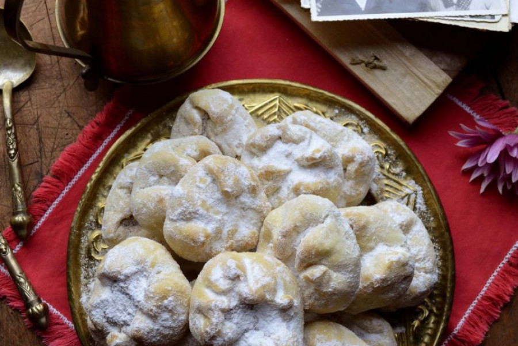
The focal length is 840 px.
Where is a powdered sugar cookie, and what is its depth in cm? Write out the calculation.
Position in the image: (315, 250)
Edges: (286, 203), (347, 305)
Size in pixels = sqrt((347 - 286)^2 + (305 - 203)^2) = 119 px
Actual size ≈ 6.1 cm
Depth = focal length * actual size / size in pixels = 840 * 6.1 / 119 = 43.1 cm
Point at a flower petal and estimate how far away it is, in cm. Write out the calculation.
Position in the image: (470, 142)
Edges: (455, 143), (486, 143)
Size in pixels = 486 - 455 = 31 px
Actual size ≈ 2.0 cm
Depth = focal length * actual size / size in pixels = 840 * 2.0 / 31 = 54.2 cm
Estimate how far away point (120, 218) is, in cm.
47.4
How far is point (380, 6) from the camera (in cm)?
54.9
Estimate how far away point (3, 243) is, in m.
0.524
